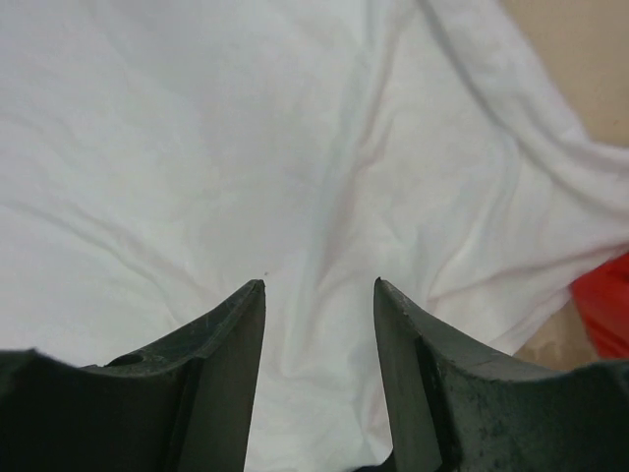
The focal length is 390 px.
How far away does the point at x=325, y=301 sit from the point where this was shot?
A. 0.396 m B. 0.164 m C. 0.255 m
C
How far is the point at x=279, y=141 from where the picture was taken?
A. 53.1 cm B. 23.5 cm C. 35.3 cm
B
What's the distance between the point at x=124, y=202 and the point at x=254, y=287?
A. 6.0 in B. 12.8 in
A
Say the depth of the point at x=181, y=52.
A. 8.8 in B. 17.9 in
A
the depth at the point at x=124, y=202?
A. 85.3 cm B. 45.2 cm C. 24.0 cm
C
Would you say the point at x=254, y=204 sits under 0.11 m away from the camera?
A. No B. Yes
A
